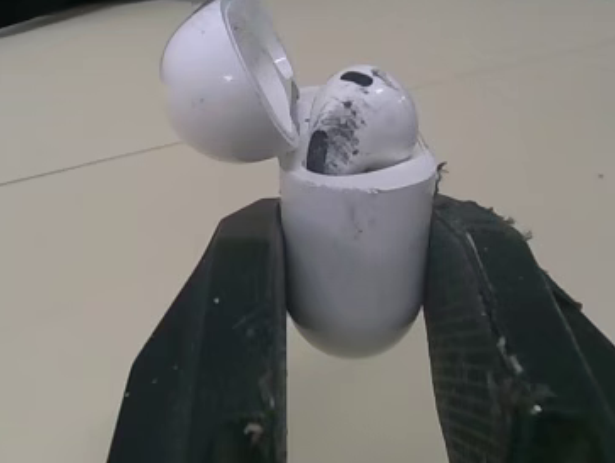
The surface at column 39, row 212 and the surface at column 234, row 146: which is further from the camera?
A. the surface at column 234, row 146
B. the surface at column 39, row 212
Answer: B
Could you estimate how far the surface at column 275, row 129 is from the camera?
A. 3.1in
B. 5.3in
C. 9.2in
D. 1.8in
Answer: A
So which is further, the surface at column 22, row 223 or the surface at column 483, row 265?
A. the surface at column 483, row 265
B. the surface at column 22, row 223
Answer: B
